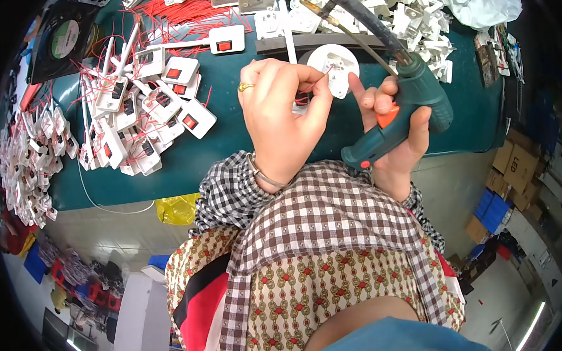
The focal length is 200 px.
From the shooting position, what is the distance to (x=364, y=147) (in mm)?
205

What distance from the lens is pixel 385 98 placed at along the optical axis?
0.505ft

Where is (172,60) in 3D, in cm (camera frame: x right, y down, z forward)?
(-14.9, -15.5, 20.0)

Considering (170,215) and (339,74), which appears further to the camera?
(170,215)

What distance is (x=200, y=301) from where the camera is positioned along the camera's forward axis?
0.165 meters

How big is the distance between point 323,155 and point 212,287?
0.842 feet

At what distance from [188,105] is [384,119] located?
237 mm

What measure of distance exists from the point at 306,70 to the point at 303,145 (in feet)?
0.238

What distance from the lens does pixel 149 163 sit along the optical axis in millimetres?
242

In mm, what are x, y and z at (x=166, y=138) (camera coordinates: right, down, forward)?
(-156, -50, 230)

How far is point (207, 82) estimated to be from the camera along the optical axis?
0.242 m

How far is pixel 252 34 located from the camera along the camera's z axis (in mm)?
216

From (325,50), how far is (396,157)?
0.481 ft

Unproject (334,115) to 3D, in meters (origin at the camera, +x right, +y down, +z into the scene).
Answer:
(0.086, -0.097, 0.297)

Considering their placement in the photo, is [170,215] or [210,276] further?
[170,215]

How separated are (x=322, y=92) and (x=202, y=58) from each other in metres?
0.183

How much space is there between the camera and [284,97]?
0.157 metres

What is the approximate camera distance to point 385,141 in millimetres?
187

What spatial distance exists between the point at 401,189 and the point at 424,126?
126 millimetres

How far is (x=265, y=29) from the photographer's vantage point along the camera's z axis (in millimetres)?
209
